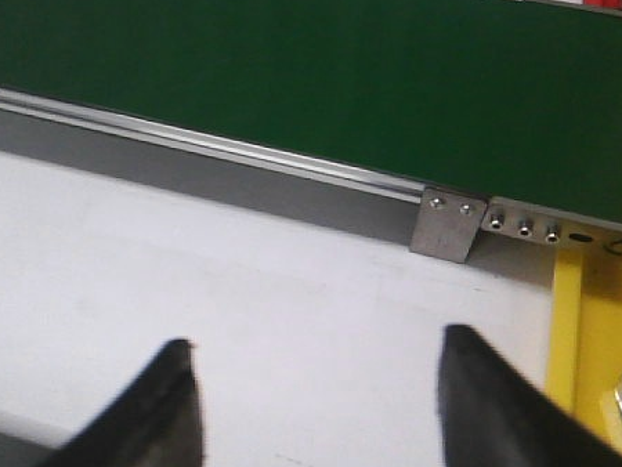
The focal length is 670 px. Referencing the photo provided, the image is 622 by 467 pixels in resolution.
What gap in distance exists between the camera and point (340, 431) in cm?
35.8

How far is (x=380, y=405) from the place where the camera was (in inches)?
14.37

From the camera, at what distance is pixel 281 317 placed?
392 millimetres

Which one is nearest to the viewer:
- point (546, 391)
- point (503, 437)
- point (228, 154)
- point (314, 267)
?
point (503, 437)

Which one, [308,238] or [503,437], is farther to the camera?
[308,238]

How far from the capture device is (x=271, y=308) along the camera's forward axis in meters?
0.395

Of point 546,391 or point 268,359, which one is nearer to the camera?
point 546,391

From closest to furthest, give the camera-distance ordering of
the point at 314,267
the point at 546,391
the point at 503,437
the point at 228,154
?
1. the point at 503,437
2. the point at 546,391
3. the point at 228,154
4. the point at 314,267

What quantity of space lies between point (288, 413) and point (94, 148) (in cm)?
21.9

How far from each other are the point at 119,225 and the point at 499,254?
234 millimetres

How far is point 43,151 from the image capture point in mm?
449

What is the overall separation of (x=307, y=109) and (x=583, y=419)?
0.220 m

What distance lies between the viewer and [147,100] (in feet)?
1.242

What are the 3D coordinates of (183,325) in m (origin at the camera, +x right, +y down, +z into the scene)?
(-0.073, 0.052, 0.391)

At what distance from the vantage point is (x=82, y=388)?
0.373m

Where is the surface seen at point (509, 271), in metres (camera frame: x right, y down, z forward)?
(0.117, 0.022, 0.401)

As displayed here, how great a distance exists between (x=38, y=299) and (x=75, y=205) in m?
0.064

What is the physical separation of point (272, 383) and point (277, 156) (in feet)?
0.404

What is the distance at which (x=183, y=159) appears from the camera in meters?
0.446

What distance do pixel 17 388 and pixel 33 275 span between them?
68 mm

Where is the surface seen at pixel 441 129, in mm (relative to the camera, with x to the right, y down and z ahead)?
(71, -57, 367)

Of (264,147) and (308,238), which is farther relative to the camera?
(308,238)

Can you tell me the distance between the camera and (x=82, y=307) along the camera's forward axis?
397mm
